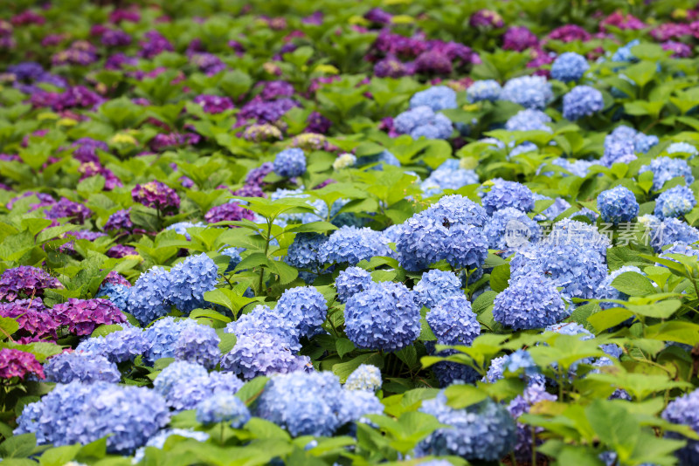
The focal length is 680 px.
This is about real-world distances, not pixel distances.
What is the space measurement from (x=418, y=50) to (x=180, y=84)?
2443 mm

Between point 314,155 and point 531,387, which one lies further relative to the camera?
point 314,155

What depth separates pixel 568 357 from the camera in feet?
6.91

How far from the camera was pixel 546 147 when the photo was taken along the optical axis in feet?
15.3

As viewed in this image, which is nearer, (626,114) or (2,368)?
(2,368)

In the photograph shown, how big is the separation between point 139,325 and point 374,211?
142 centimetres

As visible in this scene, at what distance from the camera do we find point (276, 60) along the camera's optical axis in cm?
720

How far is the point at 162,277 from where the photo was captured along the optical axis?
312 cm

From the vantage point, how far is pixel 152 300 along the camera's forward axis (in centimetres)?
312

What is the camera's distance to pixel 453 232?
9.60ft

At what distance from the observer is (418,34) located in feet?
25.0

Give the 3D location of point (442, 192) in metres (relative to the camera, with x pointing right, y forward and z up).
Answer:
(0.56, 4.06, 0.24)

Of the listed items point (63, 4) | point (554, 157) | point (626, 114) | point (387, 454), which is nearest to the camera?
point (387, 454)

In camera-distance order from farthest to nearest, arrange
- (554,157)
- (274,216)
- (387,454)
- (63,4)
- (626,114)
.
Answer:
(63,4) → (626,114) → (554,157) → (274,216) → (387,454)

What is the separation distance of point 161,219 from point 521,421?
2.78 meters

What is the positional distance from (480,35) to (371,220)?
13.6 ft

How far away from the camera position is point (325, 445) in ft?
6.82

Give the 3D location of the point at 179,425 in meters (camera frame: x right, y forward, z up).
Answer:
(-0.57, 2.25, -0.64)

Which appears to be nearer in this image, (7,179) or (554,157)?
(554,157)

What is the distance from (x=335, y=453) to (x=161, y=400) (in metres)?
0.65

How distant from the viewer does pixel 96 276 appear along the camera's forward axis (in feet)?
10.9

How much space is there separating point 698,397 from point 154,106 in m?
5.51

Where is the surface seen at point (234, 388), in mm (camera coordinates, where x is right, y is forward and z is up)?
(-413, 2428, -560)
